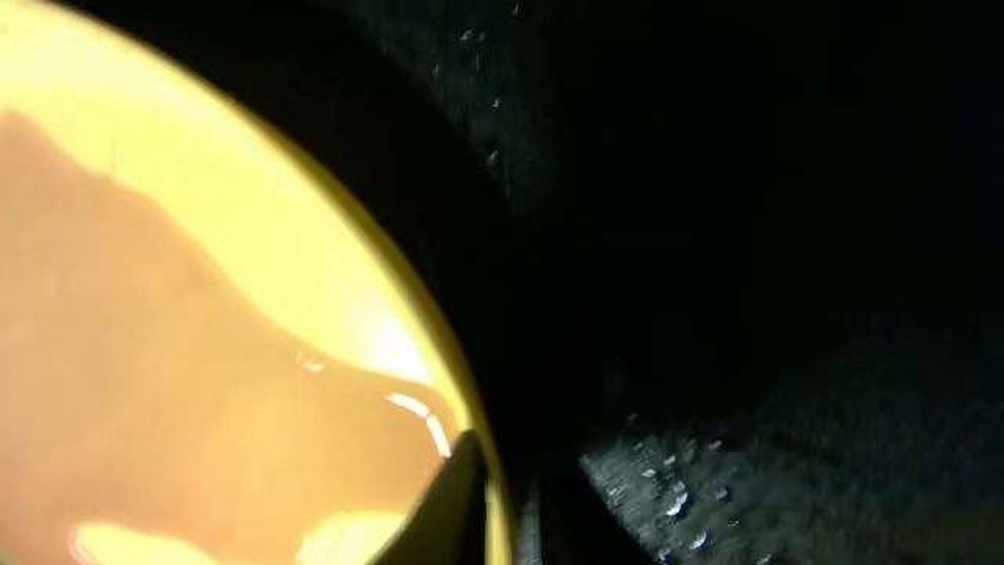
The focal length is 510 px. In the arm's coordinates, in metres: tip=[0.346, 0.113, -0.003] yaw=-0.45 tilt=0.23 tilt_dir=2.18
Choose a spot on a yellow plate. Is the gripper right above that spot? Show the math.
Yellow plate: pixel (239, 410)
Going straight down, the gripper lands at: (499, 456)
Error right in the image ~ -0.055 m
Error up in the image ~ 0.005 m
Image right, in the arm's axes = (cos(yaw), sin(yaw)) = (cos(-0.45), sin(-0.45)) = (0.900, -0.435)
Image up, in the arm's axes = (-sin(yaw), cos(yaw)) = (0.435, 0.900)
Move = error right * image right + error up * image up = -0.055 * (0.900, -0.435) + 0.005 * (0.435, 0.900) = (-0.047, 0.028) m
New position = tip + move = (0.346, 0.113) + (-0.047, 0.028) = (0.299, 0.141) m
Length of the move = sqrt((-0.047)**2 + 0.028**2) = 0.055 m
Lined up (within 0.02 m)? 0.055 >= 0.02, so no
